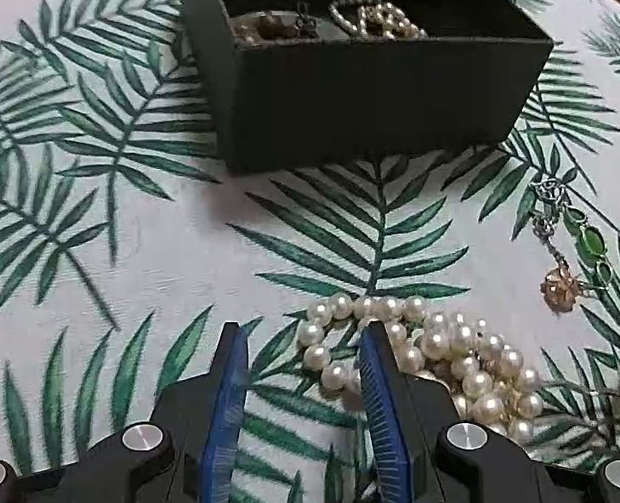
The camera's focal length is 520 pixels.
I want to know how far the spot at pixel (360, 488) is from the camera. (Unit: inches)
Answer: 5.1 inches.
Would you say the spot at pixel (168, 376) sits under 10 inches away from the camera?
Answer: Yes.
The spot at pixel (219, 453): less than 6 inches from camera?
Answer: Yes.
depth from camera for the spot at pixel (341, 182)
(Unit: inches)
Answer: 7.6 inches.
distance from the spot at pixel (66, 191) to the spot at pixel (219, 453) in inches?
Answer: 5.0 inches.
Which one is closer up, the spot at pixel (467, 497) or the spot at pixel (66, 191)?
Answer: The spot at pixel (467, 497).
